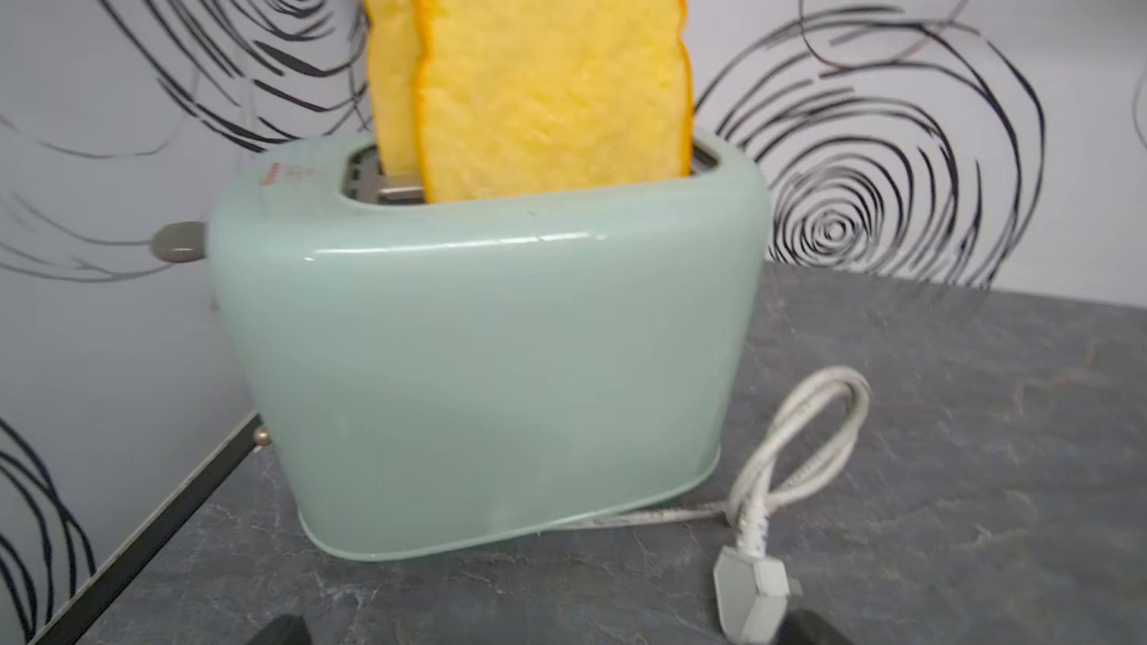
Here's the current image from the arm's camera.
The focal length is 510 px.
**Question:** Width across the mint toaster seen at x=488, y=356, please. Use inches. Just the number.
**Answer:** 8

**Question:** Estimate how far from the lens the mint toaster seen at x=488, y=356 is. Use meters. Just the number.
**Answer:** 0.18

